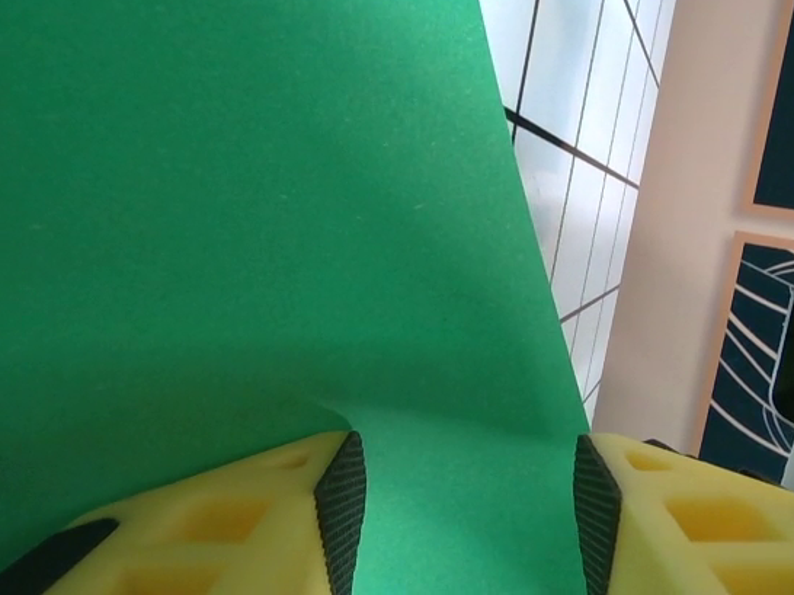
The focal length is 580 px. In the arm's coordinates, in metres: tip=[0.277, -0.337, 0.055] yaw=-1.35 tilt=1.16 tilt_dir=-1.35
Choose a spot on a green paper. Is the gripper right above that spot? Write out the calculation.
Green paper: pixel (268, 239)
Where the gripper would land: (388, 431)
Gap right in the picture ≈ -0.009 m
Gap up in the picture ≈ 0.039 m
Picture right, in the arm's axes = (cos(yaw), sin(yaw)) = (cos(-1.35), sin(-1.35)) = (0.219, -0.976)
Picture up, in the arm's axes = (-sin(yaw), cos(yaw)) = (0.976, 0.219)
Move = gap right · picture right + gap up · picture up = -0.009 · (0.219, -0.976) + 0.039 · (0.976, 0.219) = (0.036, 0.017) m
New position = tip + move = (0.277, -0.337) + (0.036, 0.017) = (0.313, -0.320) m
Distance to move = √(0.036² + 0.017²) = 0.040 m
Lined up (within 0.02 m)? 0.040 ≥ 0.02, so no
